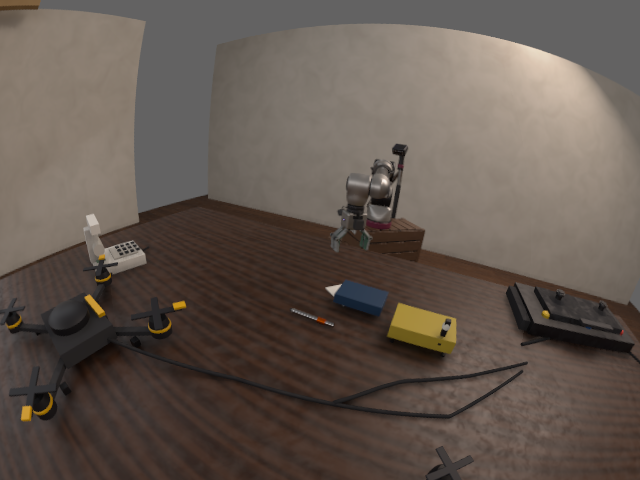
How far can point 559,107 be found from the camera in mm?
2257

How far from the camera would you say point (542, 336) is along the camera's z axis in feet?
2.63

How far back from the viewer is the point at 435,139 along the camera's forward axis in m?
3.21

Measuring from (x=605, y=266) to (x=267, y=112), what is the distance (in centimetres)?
610.9

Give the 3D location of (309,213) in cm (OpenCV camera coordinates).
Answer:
(-17.2, -43.3, 437.6)

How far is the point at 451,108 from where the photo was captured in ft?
9.78

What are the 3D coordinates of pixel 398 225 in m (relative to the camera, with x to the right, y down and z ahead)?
(0.533, -0.098, 1.769)

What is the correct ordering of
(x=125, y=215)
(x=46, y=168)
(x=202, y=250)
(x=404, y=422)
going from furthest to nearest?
(x=125, y=215) → (x=46, y=168) → (x=202, y=250) → (x=404, y=422)

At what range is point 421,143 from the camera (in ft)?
10.87

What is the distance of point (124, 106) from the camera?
2832 mm

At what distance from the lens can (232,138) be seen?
4577 millimetres

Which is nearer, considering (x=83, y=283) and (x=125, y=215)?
(x=83, y=283)

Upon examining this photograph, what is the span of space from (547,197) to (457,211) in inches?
54.66

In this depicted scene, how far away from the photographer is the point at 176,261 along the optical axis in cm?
116.1

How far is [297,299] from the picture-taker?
1006mm

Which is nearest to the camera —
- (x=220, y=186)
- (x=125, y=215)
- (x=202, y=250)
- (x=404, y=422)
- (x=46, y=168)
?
(x=404, y=422)

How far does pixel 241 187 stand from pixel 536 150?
4876mm

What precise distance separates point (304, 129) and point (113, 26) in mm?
3460

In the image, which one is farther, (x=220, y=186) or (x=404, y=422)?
(x=220, y=186)

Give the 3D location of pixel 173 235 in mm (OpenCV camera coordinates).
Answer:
(-872, -27, 1438)

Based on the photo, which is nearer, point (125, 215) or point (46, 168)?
point (46, 168)

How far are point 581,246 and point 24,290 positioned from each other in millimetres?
5533

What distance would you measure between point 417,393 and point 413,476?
0.827 ft
